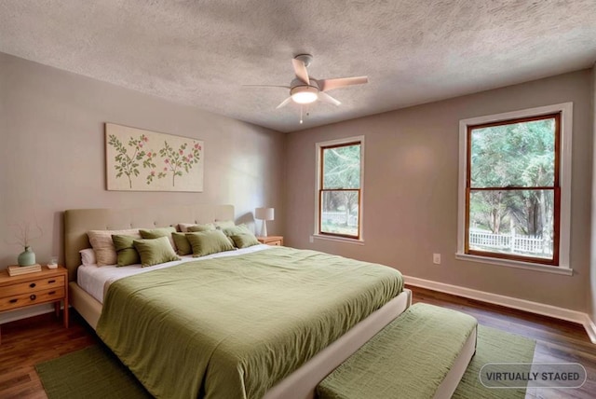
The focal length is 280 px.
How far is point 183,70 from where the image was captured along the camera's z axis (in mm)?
2842

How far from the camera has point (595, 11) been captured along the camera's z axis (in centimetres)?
193

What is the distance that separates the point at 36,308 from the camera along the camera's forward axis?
2.80 metres

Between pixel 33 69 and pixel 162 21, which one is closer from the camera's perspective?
pixel 162 21

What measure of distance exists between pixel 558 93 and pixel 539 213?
1.28 meters

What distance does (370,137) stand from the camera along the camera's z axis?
437cm

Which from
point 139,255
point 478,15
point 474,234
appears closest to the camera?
point 478,15

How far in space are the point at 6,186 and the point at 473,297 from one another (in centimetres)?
520

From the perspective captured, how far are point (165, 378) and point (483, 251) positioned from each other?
3.63 meters

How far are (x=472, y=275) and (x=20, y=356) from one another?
4.59 metres

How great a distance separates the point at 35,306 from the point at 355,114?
4.55 metres

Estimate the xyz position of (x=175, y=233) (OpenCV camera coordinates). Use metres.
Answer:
(-1.49, 0.41, 3.35)

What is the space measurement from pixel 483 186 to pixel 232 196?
11.8ft

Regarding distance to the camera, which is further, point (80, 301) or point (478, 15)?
point (80, 301)

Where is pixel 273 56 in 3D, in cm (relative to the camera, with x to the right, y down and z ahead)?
(-23, -131, 252)

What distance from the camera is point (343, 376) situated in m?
1.58

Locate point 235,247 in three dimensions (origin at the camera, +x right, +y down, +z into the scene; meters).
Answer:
(-0.83, 0.63, 3.64)

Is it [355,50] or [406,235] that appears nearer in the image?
[355,50]

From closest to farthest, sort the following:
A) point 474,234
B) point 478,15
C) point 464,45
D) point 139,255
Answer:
point 478,15 → point 464,45 → point 139,255 → point 474,234

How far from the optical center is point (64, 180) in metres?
2.95

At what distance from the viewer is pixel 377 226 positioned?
14.1ft

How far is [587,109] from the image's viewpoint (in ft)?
9.14

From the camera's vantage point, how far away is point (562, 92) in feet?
9.51
